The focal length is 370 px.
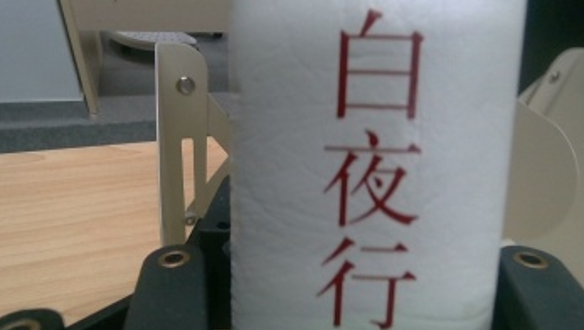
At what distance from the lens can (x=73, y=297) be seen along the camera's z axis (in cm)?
24.3

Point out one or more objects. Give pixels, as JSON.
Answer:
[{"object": "expanding bookend rack", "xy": [177, 143]}]

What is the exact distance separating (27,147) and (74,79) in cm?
27.6

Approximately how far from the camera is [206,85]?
0.196m

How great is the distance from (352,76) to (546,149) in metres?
0.205

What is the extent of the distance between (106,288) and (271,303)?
23.8 centimetres

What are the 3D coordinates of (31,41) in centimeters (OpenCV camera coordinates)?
(-80.6, -38.2, 112.7)

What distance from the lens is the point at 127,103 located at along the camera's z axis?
1.408 metres

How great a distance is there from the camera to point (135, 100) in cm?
143.7

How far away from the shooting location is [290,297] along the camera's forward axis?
0.060m

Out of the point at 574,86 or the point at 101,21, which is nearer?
the point at 574,86

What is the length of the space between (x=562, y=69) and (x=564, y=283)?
0.907ft

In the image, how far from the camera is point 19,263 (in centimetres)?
25.6

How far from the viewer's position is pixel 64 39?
1.160 meters

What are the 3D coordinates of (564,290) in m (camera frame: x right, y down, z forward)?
(0.049, 0.022, 0.064)

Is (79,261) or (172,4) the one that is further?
(172,4)

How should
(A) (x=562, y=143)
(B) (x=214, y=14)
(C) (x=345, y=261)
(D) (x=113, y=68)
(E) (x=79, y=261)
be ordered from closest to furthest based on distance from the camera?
(C) (x=345, y=261) → (A) (x=562, y=143) → (E) (x=79, y=261) → (B) (x=214, y=14) → (D) (x=113, y=68)

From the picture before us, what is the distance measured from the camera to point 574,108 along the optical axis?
10.99 inches
